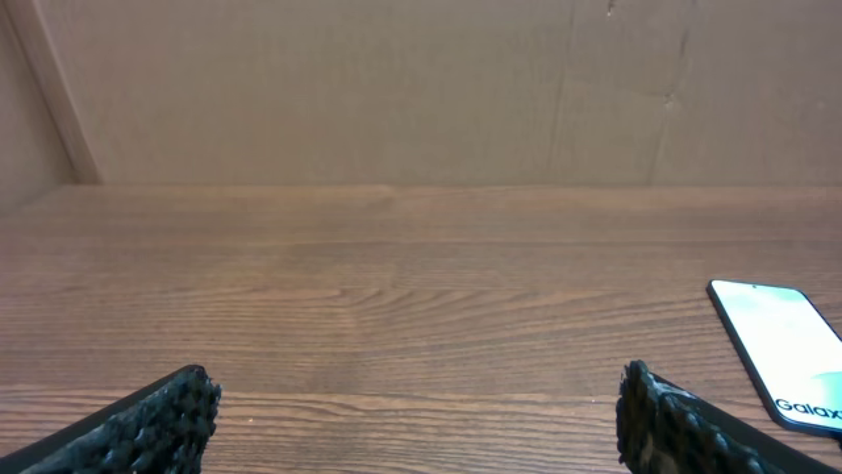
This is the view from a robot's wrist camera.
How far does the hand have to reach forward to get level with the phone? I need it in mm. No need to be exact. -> 186 mm
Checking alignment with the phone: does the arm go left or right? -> Right
